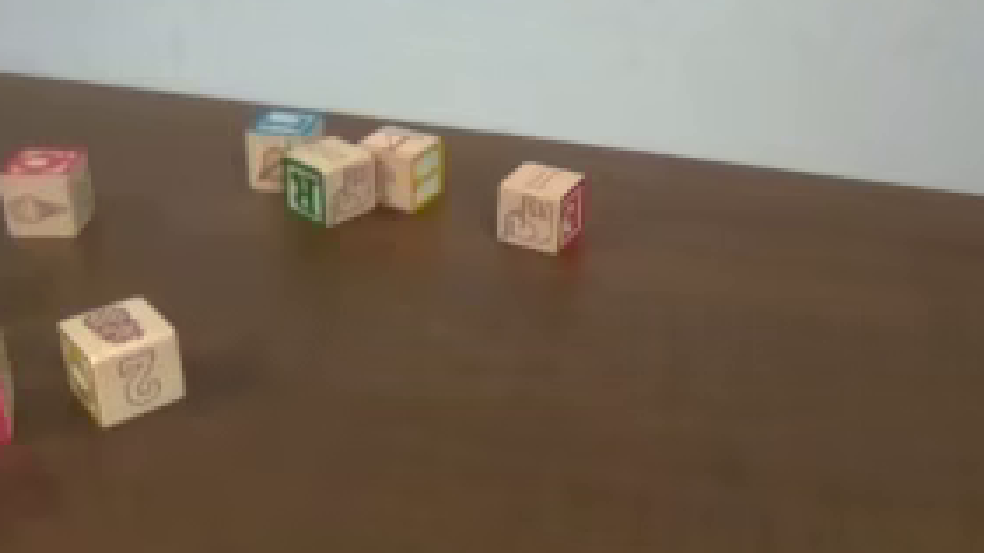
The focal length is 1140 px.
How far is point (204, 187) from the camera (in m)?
0.56
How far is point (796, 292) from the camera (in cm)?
50.8
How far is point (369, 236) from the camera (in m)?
0.53
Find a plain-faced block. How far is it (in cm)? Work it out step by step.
Location: (120, 337)
Endpoints: (68, 379), (177, 343)
Apparent size = √((177 − 68)² + (379 − 343)²) = 115 px
Actual size ≈ 3.9 cm
Distance from the camera = focal length × actual size ÷ apparent size = 1140 × 3.9 ÷ 115 = 38.7 cm
